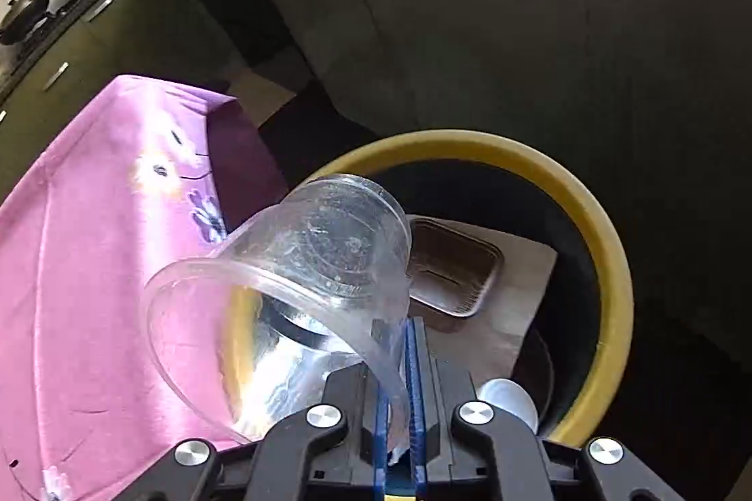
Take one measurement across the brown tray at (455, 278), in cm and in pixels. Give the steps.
True size ≈ 5.4 cm
Edges: (428, 309), (461, 231)
Size in the image = √((461 − 428)² + (309 − 231)²) = 85 px
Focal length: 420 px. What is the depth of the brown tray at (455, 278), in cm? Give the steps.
Depth = focal length × true size / size in the image = 420 × 5.4 / 85 = 26.7 cm
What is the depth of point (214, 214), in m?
0.347
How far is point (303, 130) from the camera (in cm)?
133.2
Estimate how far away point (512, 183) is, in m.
0.252
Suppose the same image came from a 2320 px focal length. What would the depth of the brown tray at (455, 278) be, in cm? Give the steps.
Depth = focal length × true size / size in the image = 2320 × 5.4 / 85 = 147.4 cm
